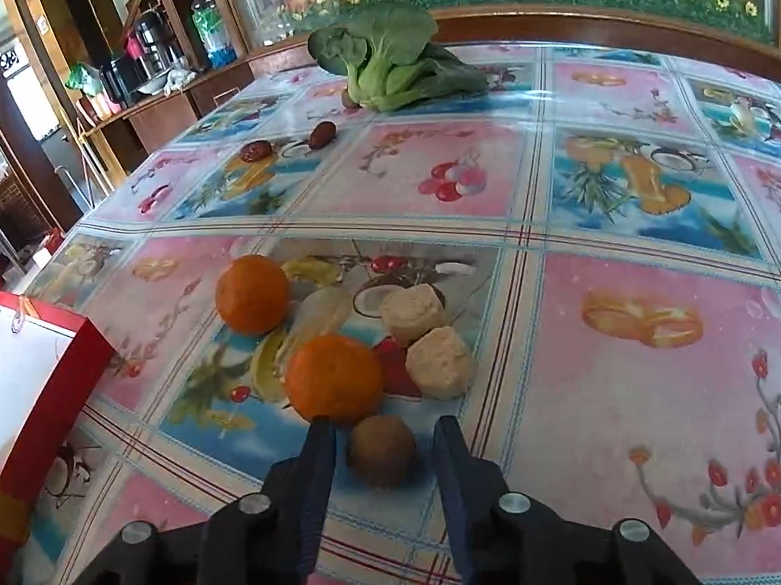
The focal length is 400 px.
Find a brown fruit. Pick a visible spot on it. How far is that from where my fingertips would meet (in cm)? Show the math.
Where the fingertips would meet: pixel (387, 434), depth ≈ 12.9 cm
Brown fruit: pixel (382, 451), depth ≈ 11.5 cm
Ahead = object depth − fingertip depth = 11.5 − 12.9 = -1.4 cm
Right of the fingertips ≈ -0.1 cm
Down from the fingertips ≈ 0.2 cm
Straight-line distance = √(ahead² + right² + down²) = √((-1.4)² + (-0.1)² + 0.2²) = 1.4 cm
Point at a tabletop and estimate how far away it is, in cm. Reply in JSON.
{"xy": [651, 377], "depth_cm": 12.2}
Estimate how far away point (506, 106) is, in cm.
29.0
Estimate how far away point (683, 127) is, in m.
0.227
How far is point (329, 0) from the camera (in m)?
0.969
